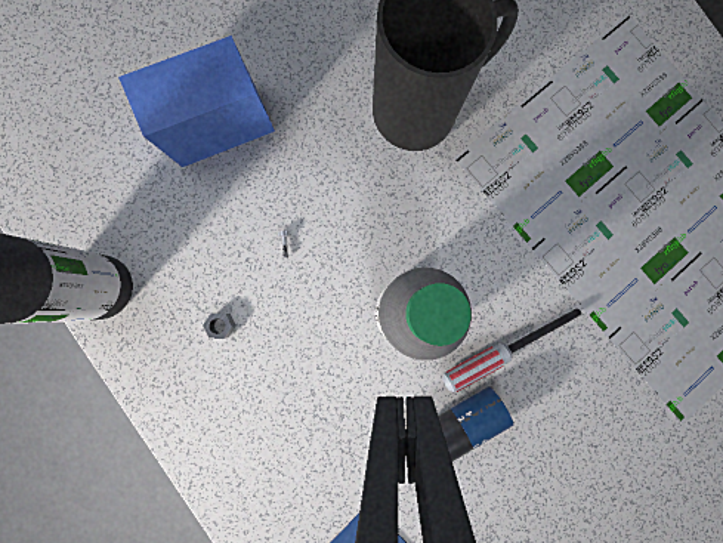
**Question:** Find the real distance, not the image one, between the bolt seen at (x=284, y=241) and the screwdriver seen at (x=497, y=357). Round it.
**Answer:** Approx. 19 cm

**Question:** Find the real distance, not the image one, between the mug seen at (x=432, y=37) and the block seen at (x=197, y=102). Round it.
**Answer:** Approx. 18 cm

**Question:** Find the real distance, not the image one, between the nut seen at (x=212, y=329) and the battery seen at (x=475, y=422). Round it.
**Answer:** Approx. 21 cm

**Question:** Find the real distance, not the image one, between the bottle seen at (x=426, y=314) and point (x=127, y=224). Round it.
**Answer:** Approx. 26 cm

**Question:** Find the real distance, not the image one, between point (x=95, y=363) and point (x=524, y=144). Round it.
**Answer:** Approx. 39 cm

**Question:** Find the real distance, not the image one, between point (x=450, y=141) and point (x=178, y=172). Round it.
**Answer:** Approx. 23 cm

